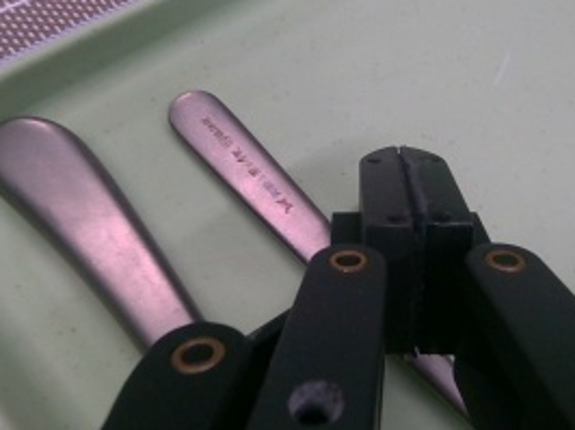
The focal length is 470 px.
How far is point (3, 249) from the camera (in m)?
0.093
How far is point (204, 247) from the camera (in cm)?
10.4
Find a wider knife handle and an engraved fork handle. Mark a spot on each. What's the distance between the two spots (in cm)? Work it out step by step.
Wider knife handle: at (74, 215), depth: about 9.3 cm
Engraved fork handle: at (236, 167), depth: about 11.0 cm
Difference across the image: about 3.0 cm
Depth difference = 11.0 - 9.3 = 1.7 cm
Distance = sqrt(difference across the image^2 + depth difference^2) = sqrt(3.0^2 + 1.7^2) = 3.4 cm
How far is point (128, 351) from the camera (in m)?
0.092
